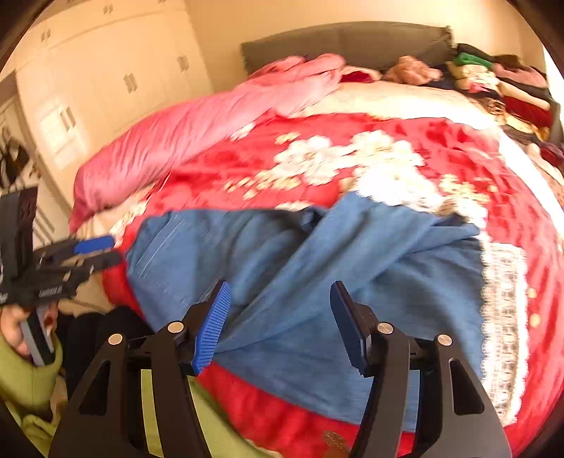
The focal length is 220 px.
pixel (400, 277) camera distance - 18.0 centimetres.
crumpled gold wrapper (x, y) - Not visible.
